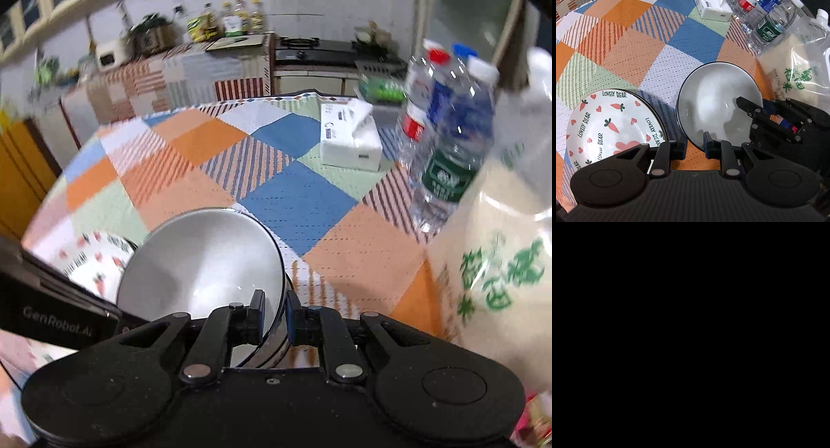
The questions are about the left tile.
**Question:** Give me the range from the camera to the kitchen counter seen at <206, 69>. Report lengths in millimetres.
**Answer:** 1056

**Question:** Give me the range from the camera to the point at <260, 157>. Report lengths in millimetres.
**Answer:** 416

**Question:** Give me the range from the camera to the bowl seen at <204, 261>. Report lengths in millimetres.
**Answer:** 186

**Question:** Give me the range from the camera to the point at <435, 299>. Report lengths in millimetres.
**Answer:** 245

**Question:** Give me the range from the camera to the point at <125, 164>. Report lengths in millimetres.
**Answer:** 450

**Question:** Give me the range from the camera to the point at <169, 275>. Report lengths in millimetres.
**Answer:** 179

